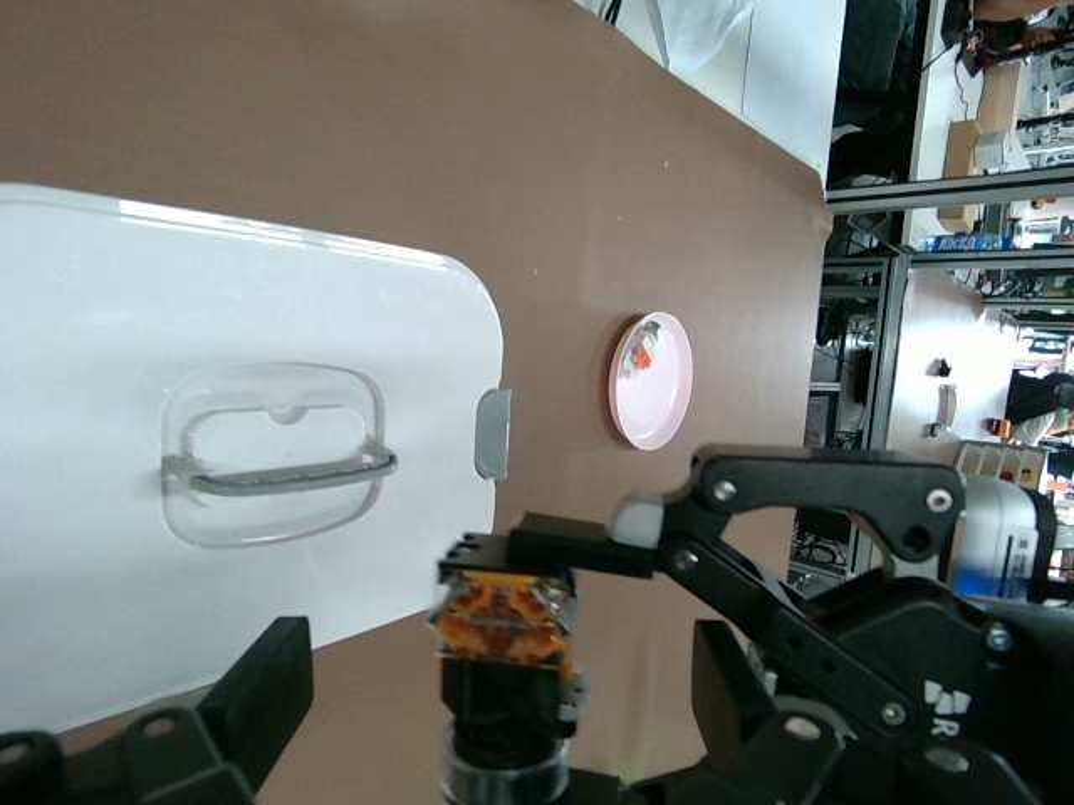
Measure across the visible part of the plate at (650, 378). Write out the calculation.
Physical size ≈ 18.4 cm
Edges: (651, 314), (651, 450)
Size in the image = 450 - 314 = 136 px
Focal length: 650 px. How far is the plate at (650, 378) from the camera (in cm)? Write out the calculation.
Depth = focal length · physical size / size in the image = 650 · 18.4 / 136 = 87.9 cm
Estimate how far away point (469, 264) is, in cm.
63.0
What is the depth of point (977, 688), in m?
0.191
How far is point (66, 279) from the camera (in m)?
0.267
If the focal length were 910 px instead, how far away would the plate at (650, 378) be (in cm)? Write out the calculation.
Depth = focal length · physical size / size in the image = 910 · 18.4 / 136 = 123.1 cm
